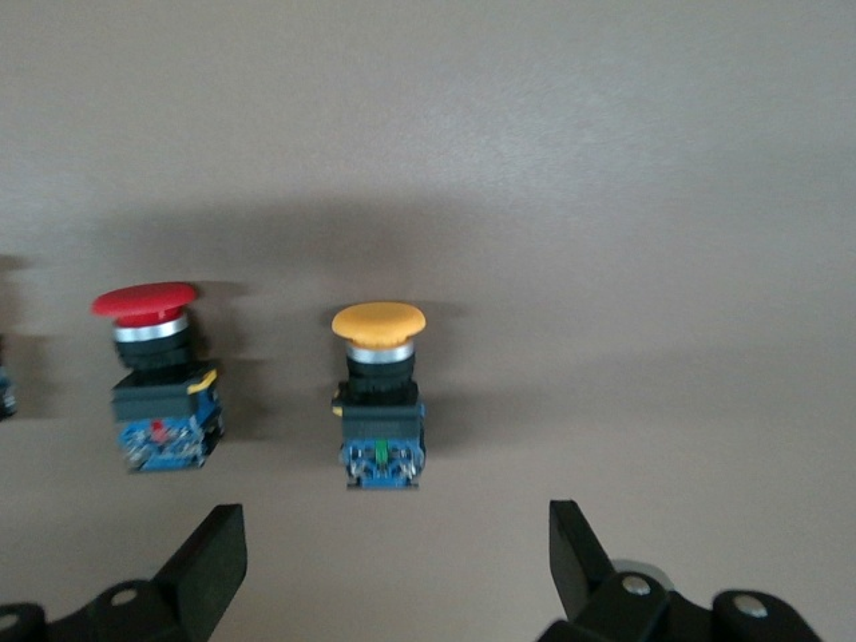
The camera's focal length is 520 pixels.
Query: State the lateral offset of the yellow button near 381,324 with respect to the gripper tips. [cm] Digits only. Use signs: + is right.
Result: -0.9
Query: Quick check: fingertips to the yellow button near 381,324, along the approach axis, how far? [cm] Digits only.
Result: 5.9
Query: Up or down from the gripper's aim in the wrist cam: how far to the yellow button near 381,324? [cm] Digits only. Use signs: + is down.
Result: -5.3
